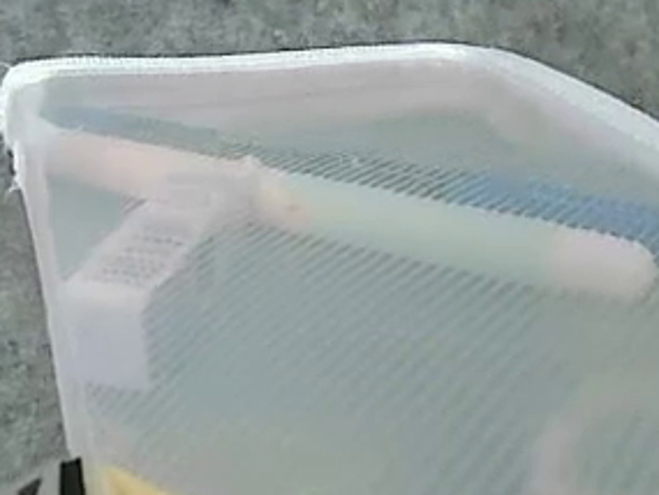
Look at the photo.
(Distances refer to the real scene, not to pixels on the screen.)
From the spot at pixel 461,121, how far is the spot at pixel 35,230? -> 9.2 cm
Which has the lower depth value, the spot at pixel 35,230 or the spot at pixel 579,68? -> the spot at pixel 35,230
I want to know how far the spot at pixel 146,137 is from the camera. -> 19.6 cm
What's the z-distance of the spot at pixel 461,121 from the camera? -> 21.2 cm
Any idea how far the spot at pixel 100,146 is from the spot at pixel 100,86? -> 3.4 cm
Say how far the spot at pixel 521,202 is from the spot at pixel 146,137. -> 7.4 cm
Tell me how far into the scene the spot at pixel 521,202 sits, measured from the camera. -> 21.4 cm
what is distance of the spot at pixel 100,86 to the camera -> 23.1 cm
